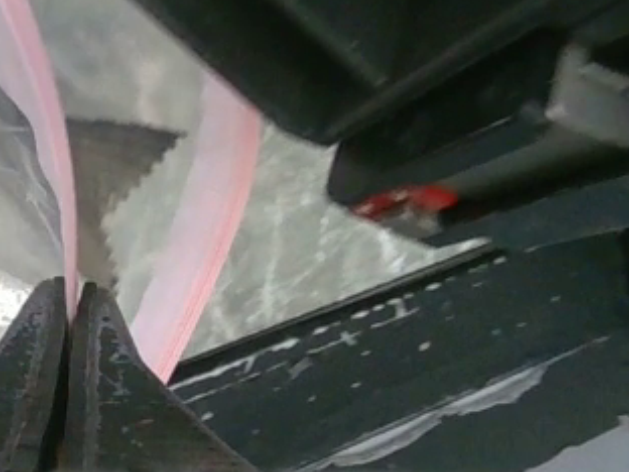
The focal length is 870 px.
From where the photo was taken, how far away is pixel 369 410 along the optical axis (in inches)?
17.45

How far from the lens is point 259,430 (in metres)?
0.41

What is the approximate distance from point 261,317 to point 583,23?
0.32 metres

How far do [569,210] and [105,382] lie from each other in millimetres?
61

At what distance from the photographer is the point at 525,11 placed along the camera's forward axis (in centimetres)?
9.8

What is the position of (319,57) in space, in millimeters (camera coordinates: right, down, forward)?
(0, -27, 136)

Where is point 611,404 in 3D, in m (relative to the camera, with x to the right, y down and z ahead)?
(0.154, 0.090, 0.516)

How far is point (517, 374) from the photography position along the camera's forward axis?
483 mm

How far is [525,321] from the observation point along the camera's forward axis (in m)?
0.48

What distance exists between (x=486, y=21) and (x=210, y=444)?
5.7cm

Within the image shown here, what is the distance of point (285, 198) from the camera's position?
1.347 feet

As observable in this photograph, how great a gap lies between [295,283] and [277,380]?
4.6cm

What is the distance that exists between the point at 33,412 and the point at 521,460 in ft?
1.43

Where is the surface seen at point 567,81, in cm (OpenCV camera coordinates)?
(2.6, -1.6, 9.9)

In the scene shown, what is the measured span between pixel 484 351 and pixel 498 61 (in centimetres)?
37.8

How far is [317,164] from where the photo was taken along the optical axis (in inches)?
16.39

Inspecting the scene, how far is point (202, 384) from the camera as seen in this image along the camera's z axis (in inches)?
15.75

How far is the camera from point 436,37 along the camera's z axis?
11.2 cm
